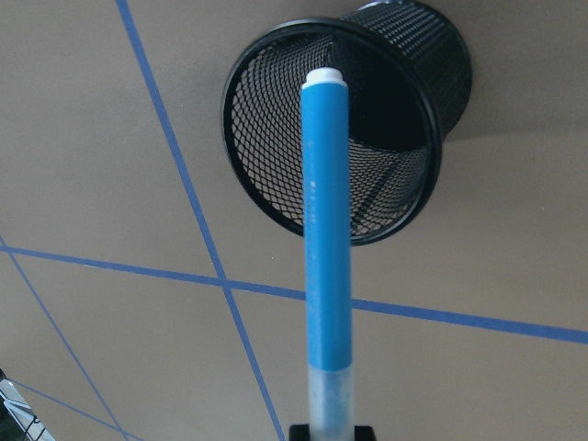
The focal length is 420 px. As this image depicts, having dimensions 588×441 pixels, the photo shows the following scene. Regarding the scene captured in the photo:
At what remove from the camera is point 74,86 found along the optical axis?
0.364 metres

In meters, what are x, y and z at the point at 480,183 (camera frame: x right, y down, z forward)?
(0.106, -0.020, 0.241)

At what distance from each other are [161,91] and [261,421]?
390 mm

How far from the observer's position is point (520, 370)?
293 mm

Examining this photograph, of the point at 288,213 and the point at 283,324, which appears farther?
the point at 283,324

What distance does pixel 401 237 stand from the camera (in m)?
0.284

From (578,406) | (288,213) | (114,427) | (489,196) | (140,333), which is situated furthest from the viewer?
(114,427)

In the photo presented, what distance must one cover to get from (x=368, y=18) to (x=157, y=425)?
2.307 ft

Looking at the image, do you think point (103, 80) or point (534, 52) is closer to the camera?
point (534, 52)

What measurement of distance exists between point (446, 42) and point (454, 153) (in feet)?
0.236

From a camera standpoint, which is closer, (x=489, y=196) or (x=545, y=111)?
(x=545, y=111)

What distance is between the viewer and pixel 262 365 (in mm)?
443

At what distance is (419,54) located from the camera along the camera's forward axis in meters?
0.149

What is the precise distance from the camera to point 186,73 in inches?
11.85

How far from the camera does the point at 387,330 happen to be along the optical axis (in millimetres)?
333

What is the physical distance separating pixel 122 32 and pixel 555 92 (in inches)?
11.15

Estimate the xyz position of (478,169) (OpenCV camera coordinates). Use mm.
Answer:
(104, -28, 238)

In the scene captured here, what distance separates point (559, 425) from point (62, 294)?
591 mm

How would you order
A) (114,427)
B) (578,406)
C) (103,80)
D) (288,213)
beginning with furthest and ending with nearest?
1. (114,427)
2. (103,80)
3. (578,406)
4. (288,213)

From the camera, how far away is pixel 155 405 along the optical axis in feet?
2.083

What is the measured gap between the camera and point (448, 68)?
0.578ft

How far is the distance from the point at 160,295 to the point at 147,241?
7.5cm

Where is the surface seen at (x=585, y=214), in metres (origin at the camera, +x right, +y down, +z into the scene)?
(0.154, -0.002, 0.223)
